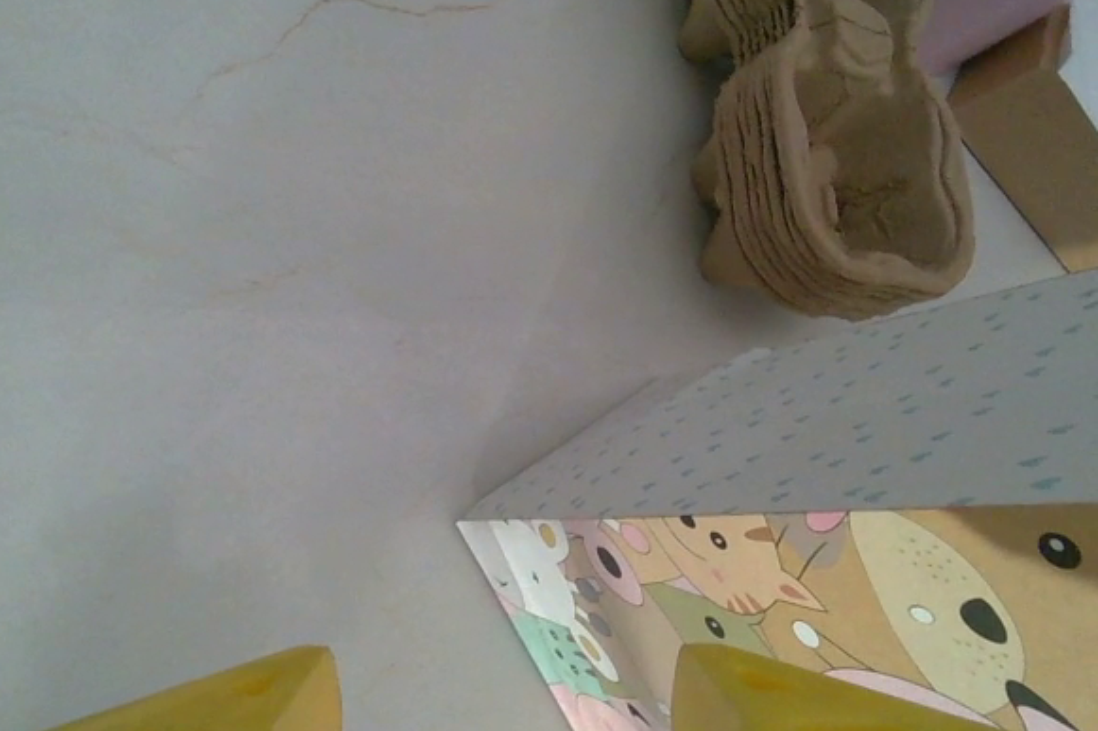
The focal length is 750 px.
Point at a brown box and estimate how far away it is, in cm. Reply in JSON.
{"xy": [1029, 131], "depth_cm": 41.2}
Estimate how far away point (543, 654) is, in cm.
25.7
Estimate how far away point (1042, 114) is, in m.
0.40
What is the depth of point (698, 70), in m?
0.35
